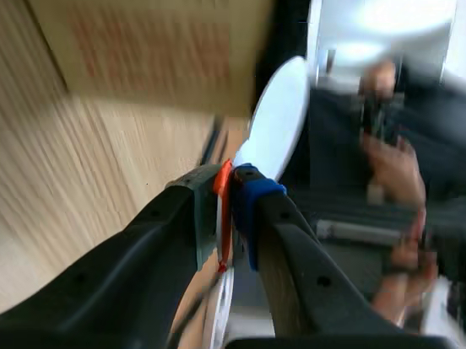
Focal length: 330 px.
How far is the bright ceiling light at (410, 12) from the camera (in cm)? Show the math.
True size ≈ 64.4 cm
Endpoints: (359, 12), (454, 12)
Size in the image = 454 - 359 = 95 px
Distance = focal length * true size / size in the image = 330 * 64.4 / 95 = 223.7 cm
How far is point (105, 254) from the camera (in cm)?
6.7
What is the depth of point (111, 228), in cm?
22.2
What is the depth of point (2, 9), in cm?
12.2
